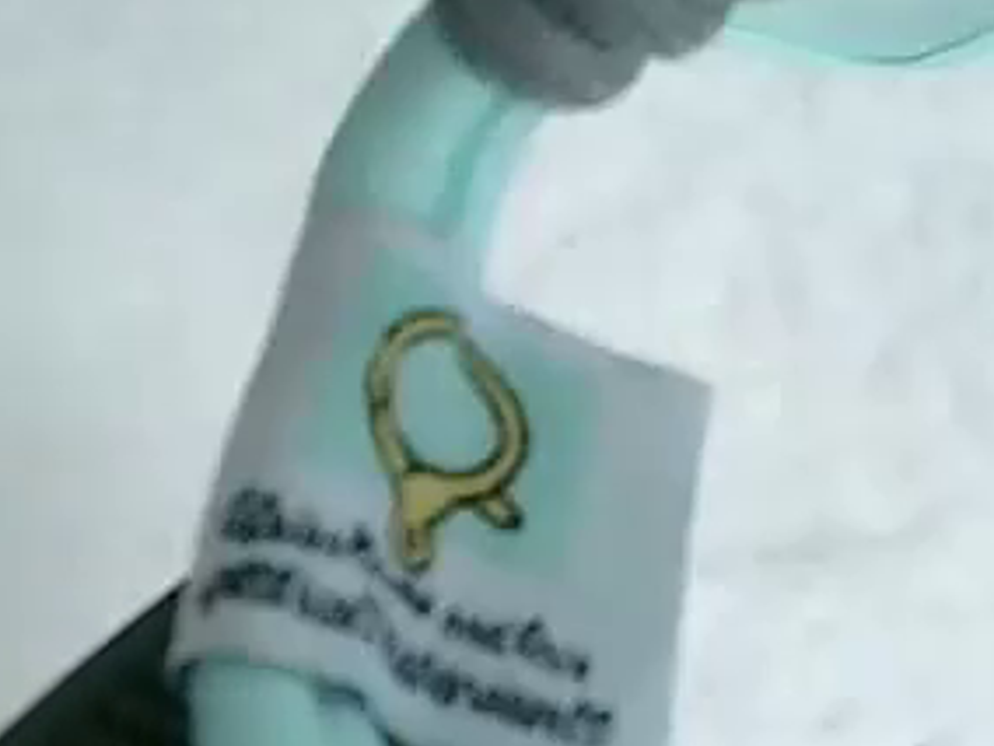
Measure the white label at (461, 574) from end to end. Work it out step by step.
Physical span ≈ 2.9 cm
Endpoints: (405, 743), (544, 324)
Apparent span = √((544 − 405)² + (743 − 324)²) = 441 px
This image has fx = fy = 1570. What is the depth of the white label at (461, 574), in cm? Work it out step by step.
Distance = focal length × physical span / apparent span = 1570 × 2.9 / 441 = 10.3 cm
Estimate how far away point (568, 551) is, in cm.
10.6
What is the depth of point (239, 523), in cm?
9.4
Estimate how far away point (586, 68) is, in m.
0.107
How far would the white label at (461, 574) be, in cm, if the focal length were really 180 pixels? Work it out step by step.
Distance = focal length × physical span / apparent span = 180 × 2.9 / 441 = 1.2 cm
